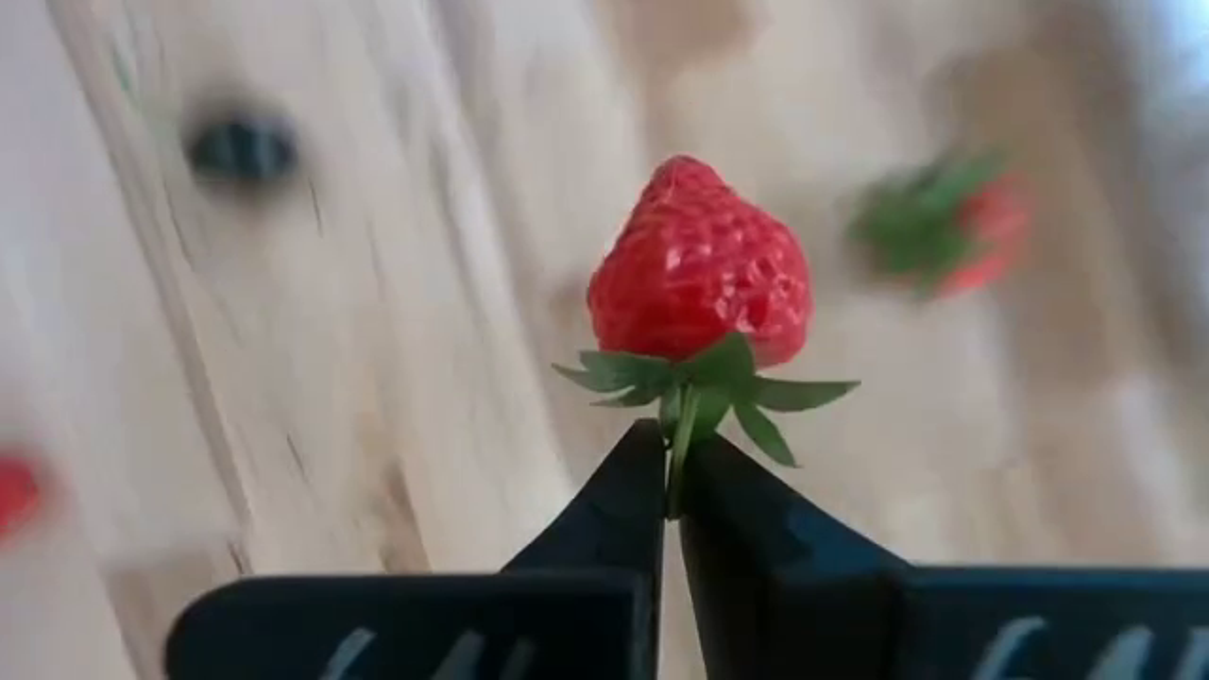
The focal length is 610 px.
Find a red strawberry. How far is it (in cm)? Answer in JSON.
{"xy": [19, 484], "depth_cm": 16.8}
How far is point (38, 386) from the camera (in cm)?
17.0
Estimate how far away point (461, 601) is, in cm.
3.5
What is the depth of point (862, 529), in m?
0.183
